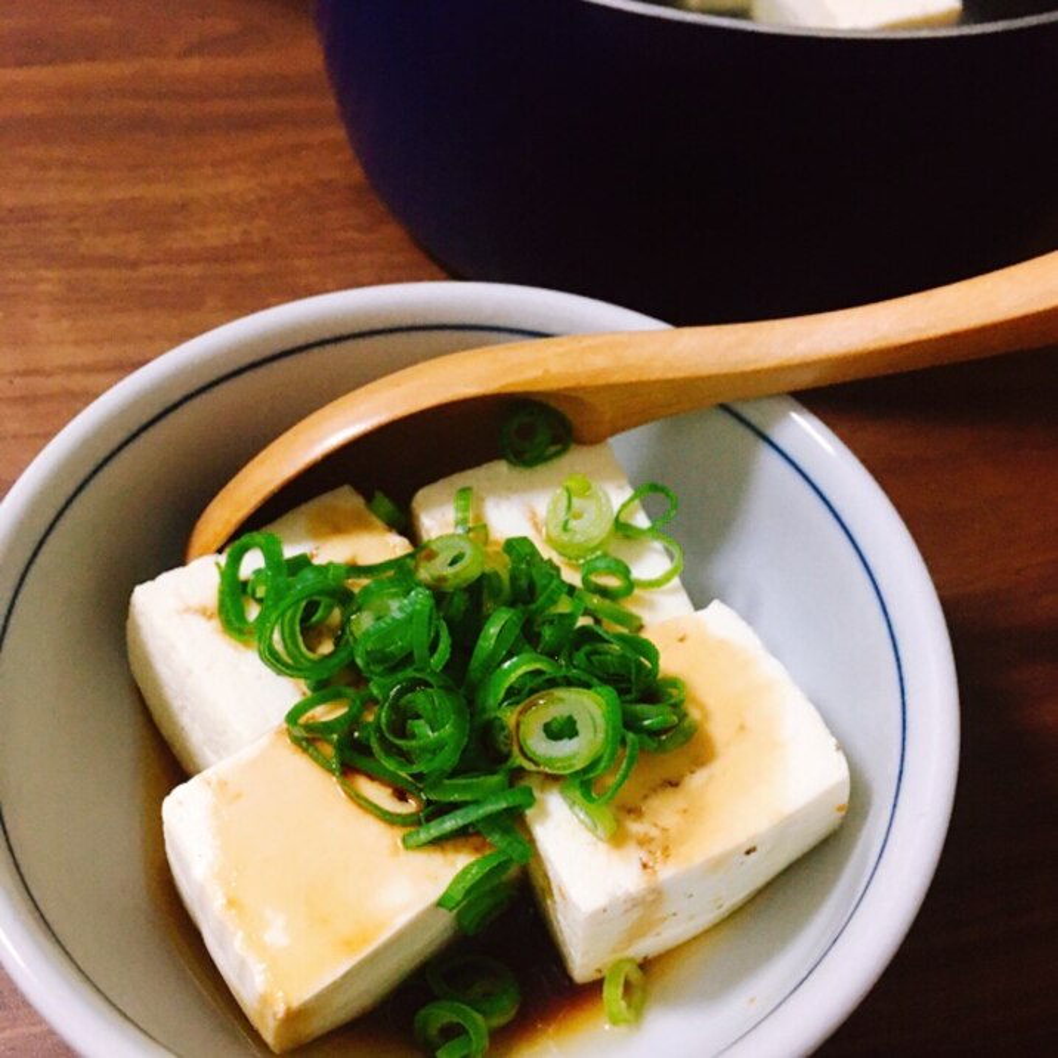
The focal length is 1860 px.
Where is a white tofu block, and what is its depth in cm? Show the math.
Position in the image: (692, 806)
Opposite edges: (568, 968), (792, 681)
Size in pixels = sqrt((792 - 568)^2 + (968 - 681)^2) = 364 px
Physical size: about 5.1 cm
Distance from the camera = focal length * physical size / size in pixels = 1860 * 5.1 / 364 = 26.1 cm
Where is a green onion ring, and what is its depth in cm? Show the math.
Position in the image: (467, 816)
Opposite edges: (402, 843), (531, 791)
Size in pixels = sqrt((531 - 402)^2 + (843 - 791)^2) = 139 px
Physical size: about 1.9 cm
Distance from the camera = focal length * physical size / size in pixels = 1860 * 1.9 / 139 = 25.4 cm
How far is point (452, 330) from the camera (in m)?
0.286
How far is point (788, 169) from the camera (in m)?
0.278
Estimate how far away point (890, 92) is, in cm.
26.4
